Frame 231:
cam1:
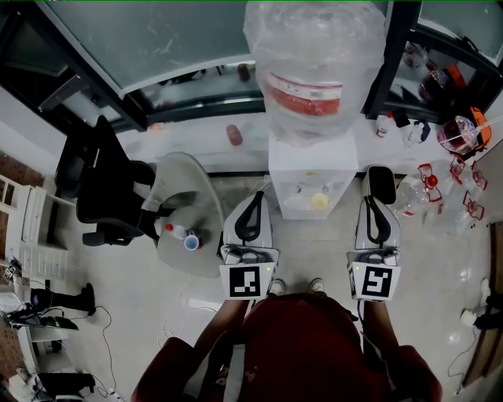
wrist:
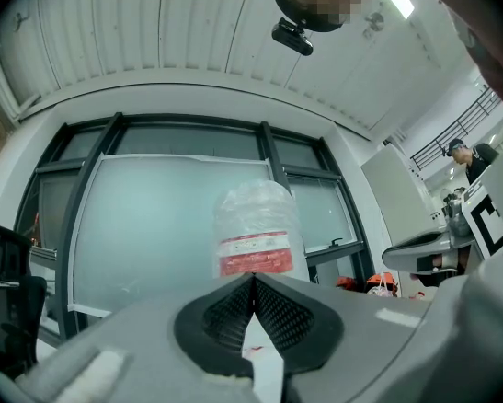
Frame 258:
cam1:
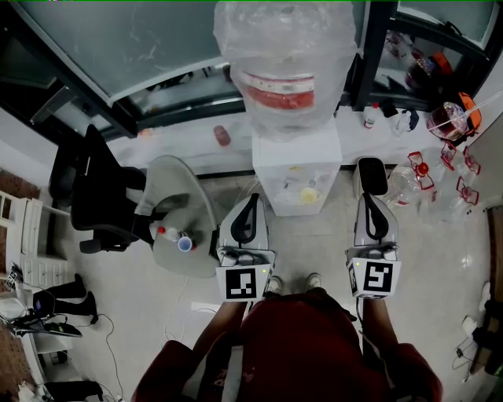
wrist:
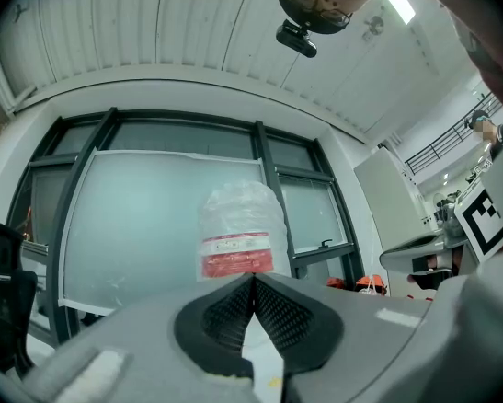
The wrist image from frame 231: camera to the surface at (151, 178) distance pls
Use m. 0.95 m
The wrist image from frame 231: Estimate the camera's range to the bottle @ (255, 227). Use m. 0.32 m
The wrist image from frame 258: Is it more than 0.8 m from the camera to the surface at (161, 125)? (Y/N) Y
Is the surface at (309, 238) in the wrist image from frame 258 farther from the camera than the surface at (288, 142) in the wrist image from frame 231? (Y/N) N
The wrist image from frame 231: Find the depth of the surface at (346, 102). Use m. 1.60 m
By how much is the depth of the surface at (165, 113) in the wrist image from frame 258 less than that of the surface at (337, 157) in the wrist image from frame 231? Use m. 0.39 m
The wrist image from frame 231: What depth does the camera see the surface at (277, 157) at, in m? 1.31 m
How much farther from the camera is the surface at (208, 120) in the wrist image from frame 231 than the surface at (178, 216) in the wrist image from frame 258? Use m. 0.51 m
